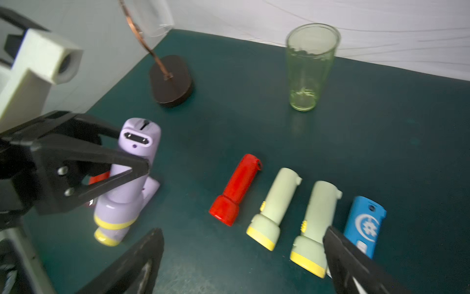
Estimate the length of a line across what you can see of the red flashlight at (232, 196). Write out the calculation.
Physical span: about 11.9 cm
Edges: (219, 219), (256, 157)
Span in the image = sqrt((256 - 219)^2 + (219 - 157)^2) = 72 px
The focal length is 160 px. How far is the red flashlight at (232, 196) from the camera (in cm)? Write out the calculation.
Depth = focal length * physical span / span in the image = 160 * 11.9 / 72 = 26.4 cm
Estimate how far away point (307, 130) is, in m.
0.358
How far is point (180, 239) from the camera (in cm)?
30.1
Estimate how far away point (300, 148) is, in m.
0.341
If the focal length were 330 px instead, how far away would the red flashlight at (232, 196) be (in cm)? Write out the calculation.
Depth = focal length * physical span / span in the image = 330 * 11.9 / 72 = 54.5 cm
